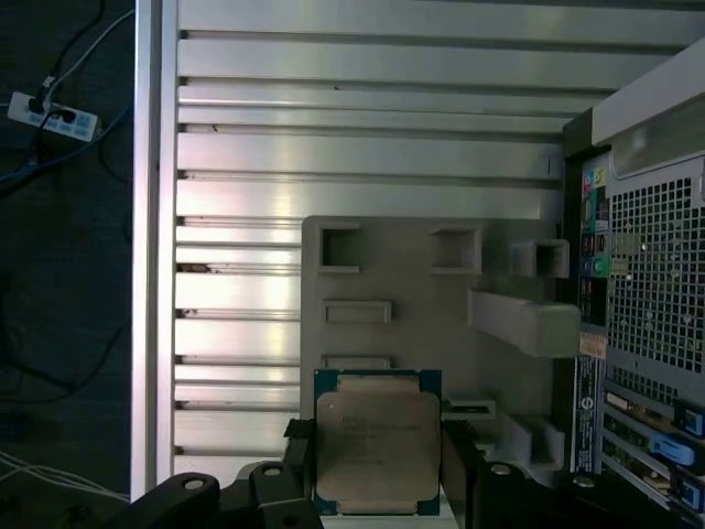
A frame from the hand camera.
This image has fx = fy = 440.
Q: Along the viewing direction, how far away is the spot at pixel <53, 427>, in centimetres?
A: The camera is 118.0 centimetres from the spot at pixel <53, 427>.
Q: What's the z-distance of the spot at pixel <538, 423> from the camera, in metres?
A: Roughly 0.364 metres from the viewpoint.
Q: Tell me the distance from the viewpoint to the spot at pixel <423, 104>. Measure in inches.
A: Looks like 14.6 inches.
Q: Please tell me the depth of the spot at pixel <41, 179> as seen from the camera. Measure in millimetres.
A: It's about 1146 millimetres away.
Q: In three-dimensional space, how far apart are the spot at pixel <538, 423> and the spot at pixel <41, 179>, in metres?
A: Estimated: 1.310 metres.
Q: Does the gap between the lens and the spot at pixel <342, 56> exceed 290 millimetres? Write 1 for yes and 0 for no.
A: 1
